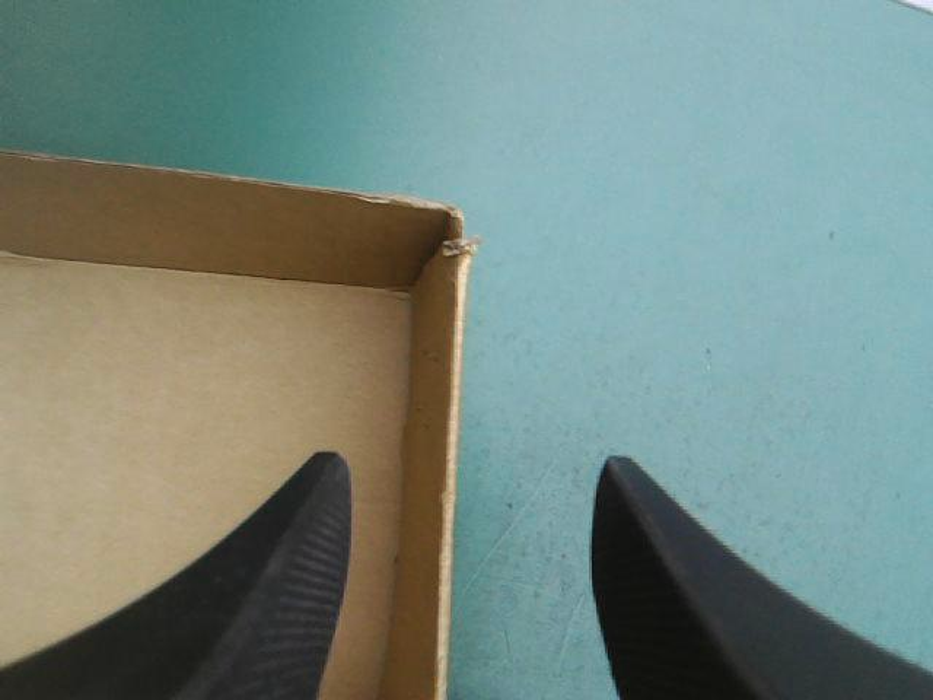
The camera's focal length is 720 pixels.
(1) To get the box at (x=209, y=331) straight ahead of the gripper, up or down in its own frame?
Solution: down
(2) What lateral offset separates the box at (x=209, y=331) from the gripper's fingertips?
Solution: 11.4 centimetres left
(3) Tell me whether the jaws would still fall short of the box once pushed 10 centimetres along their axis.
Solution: yep
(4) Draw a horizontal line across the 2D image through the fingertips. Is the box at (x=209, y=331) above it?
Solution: yep
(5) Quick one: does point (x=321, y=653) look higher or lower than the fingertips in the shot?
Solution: lower
